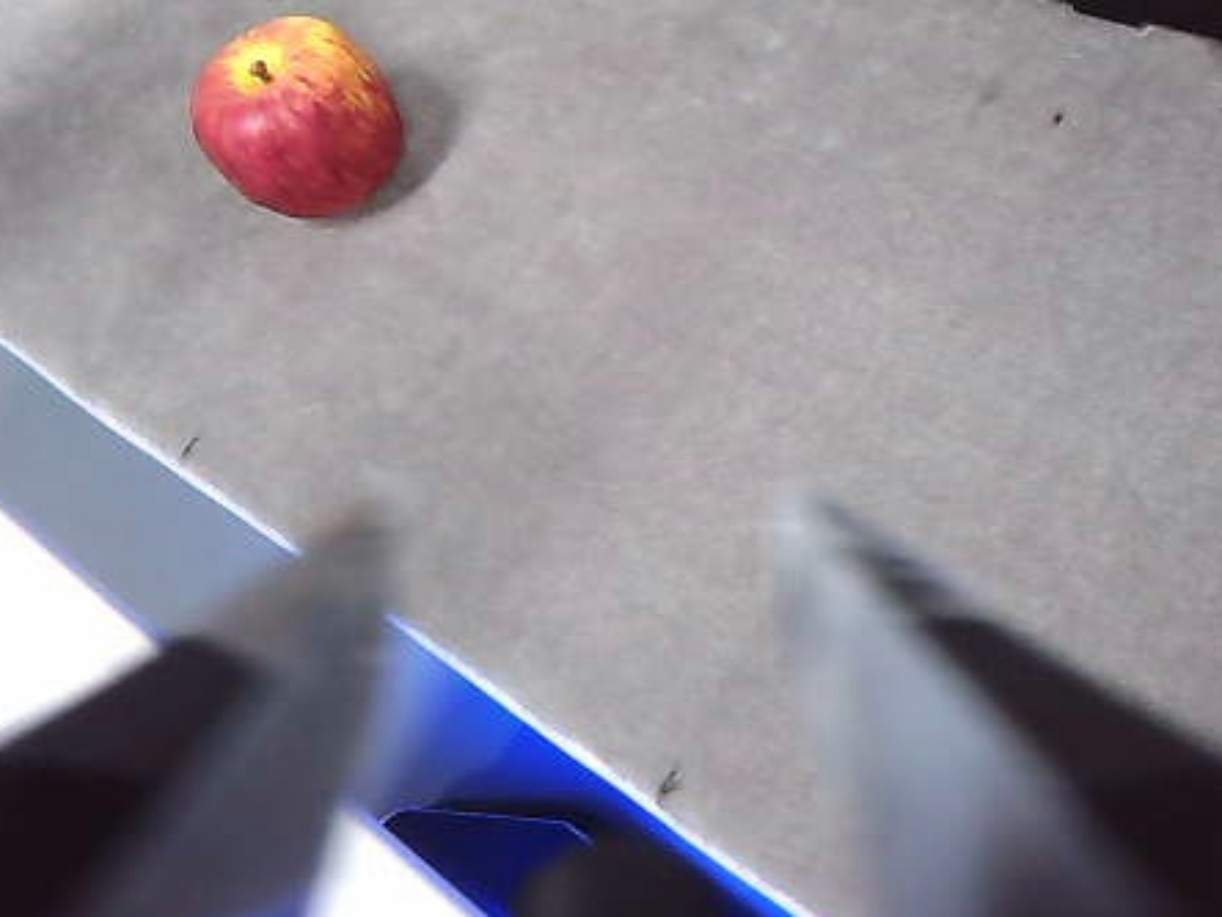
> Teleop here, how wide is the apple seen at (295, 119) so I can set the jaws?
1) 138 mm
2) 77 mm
2
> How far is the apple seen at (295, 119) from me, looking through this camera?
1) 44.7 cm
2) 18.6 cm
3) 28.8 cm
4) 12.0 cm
1
